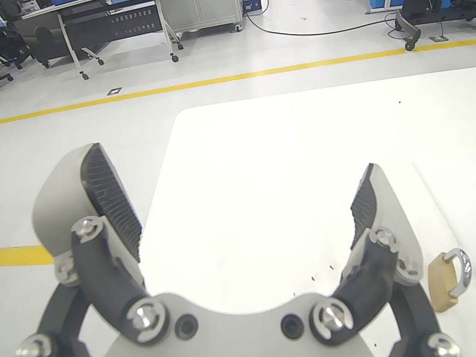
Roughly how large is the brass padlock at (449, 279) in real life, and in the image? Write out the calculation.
True size ≈ 4.6 cm
Opposite edges: (448, 252), (451, 307)
Apparent size = √((451 − 448)² + (307 − 252)²) = 55 px
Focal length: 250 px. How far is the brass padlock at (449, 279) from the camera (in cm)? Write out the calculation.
Depth = focal length × true size ÷ apparent size = 250 × 4.6 ÷ 55 = 20.9 cm
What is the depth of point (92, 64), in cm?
319.4
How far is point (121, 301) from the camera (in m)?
0.064
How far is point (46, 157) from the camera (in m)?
1.809
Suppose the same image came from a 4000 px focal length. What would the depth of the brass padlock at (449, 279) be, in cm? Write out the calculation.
Depth = focal length × true size ÷ apparent size = 4000 × 4.6 ÷ 55 = 334.5 cm
